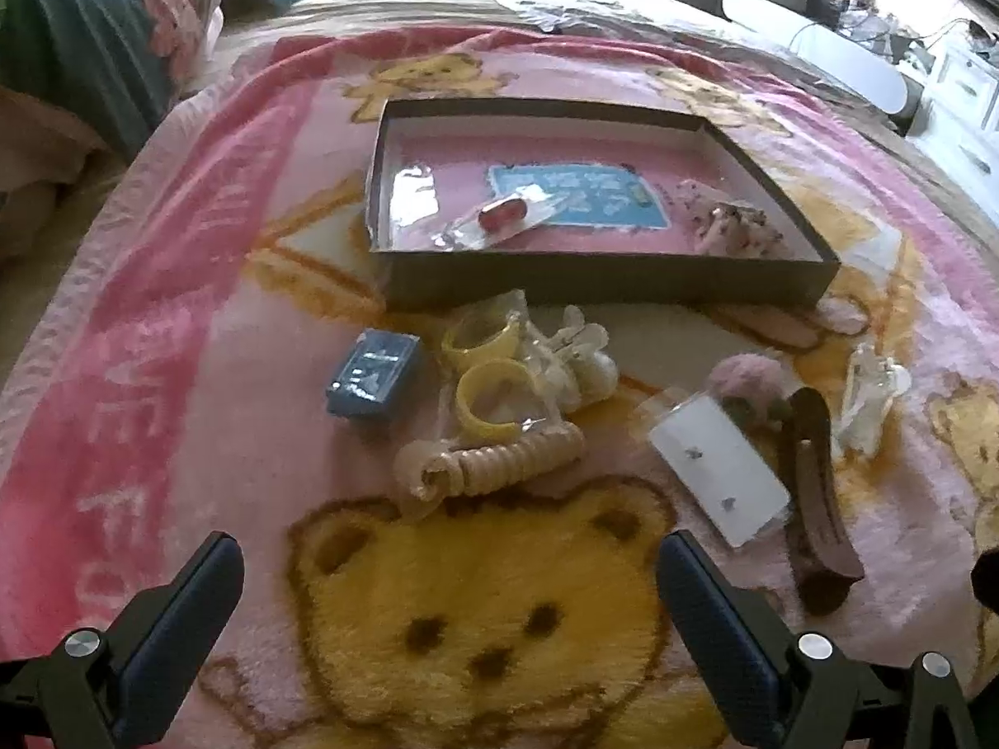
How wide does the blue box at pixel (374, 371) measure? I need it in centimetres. I'd put it at 3.0 centimetres.
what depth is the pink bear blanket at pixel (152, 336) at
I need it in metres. The camera is 0.267 metres from the pink bear blanket at pixel (152, 336).
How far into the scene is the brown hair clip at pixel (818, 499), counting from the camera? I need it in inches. Looks like 6.9 inches.
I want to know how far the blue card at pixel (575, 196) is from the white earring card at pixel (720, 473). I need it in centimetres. Roughly 22.9 centimetres.
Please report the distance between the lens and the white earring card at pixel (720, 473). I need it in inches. It's about 7.5 inches away.
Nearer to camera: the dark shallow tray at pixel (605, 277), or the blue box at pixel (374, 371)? The blue box, it seems.
